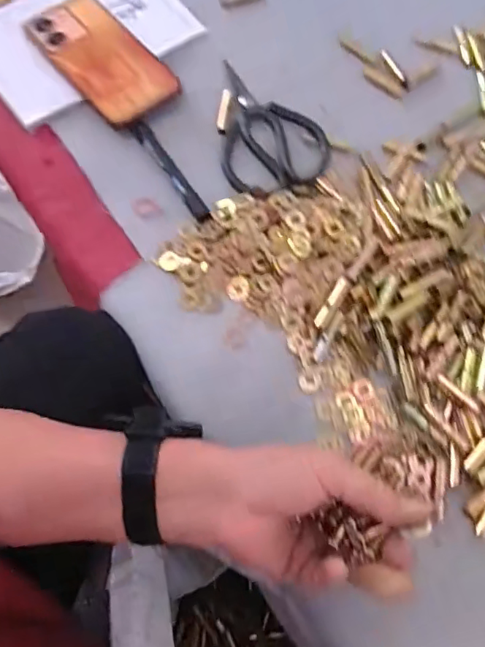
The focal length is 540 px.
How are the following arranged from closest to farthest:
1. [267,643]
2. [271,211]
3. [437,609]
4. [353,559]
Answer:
[353,559]
[437,609]
[271,211]
[267,643]

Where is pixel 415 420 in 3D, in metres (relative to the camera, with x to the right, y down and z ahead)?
(0.133, 0.076, 0.411)

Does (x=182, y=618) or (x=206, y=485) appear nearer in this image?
(x=206, y=485)

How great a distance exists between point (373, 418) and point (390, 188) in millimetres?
204

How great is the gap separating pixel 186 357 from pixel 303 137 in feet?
0.733

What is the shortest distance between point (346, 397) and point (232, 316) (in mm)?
111

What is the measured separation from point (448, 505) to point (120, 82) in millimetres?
437

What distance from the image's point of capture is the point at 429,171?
49.5 cm

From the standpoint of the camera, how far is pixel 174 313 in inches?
17.39

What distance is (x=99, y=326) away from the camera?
0.433 m

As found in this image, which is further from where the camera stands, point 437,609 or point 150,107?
point 150,107

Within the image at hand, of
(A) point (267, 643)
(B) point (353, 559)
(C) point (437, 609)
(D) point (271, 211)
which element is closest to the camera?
(B) point (353, 559)

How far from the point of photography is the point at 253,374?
429 mm

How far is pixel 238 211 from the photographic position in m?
0.465

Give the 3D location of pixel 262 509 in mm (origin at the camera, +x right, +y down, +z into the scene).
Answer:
(12, 111, 311)

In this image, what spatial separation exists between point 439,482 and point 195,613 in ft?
1.071

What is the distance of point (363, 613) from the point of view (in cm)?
39.6

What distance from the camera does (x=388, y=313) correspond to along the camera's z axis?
0.417 m

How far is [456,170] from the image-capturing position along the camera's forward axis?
49.7 centimetres

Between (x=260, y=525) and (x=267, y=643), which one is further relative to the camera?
(x=267, y=643)

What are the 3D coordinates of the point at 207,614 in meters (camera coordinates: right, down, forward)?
(-0.037, 0.318, 0.563)

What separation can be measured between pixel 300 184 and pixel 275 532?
289mm

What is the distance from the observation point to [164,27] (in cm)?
53.6
